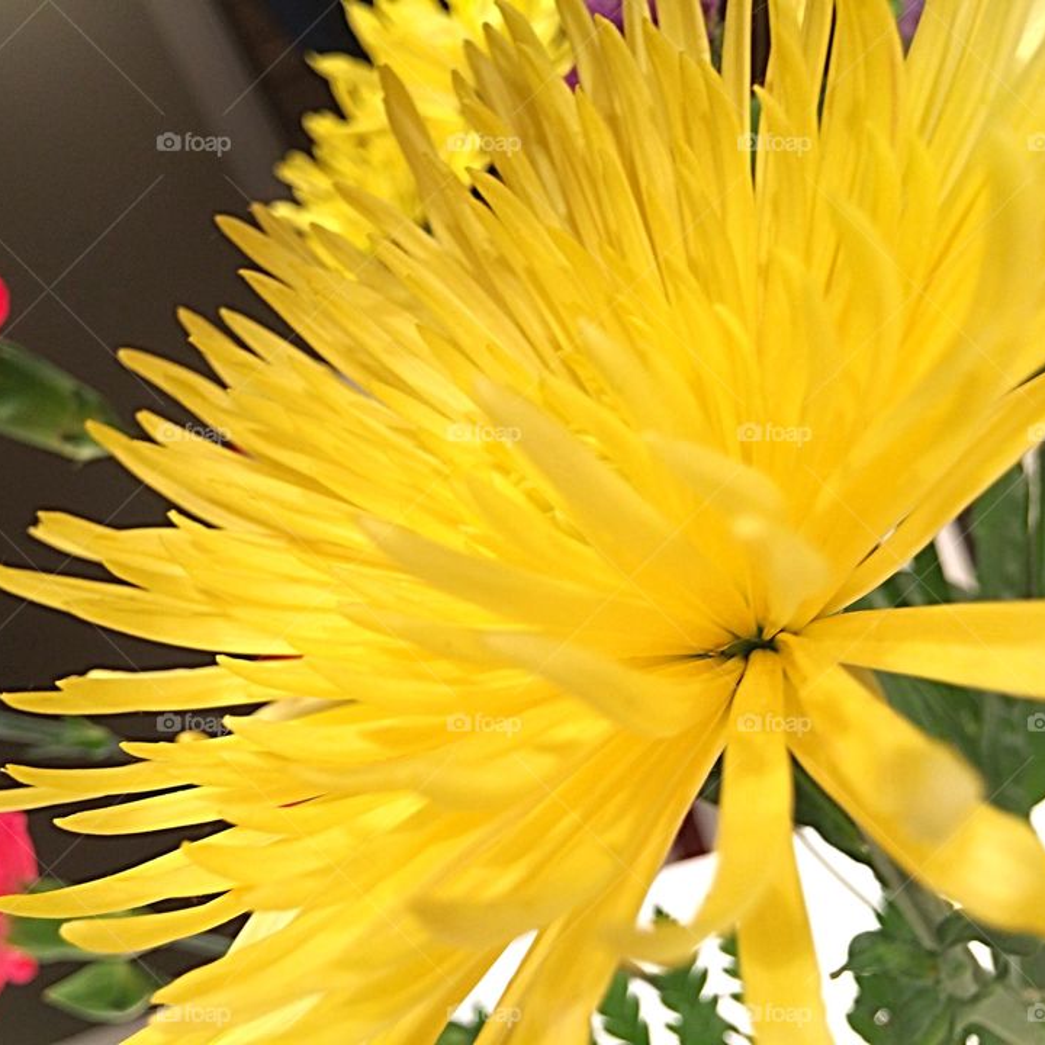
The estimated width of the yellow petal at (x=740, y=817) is 0.8 cm.
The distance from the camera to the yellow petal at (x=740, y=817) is 24.1 cm.
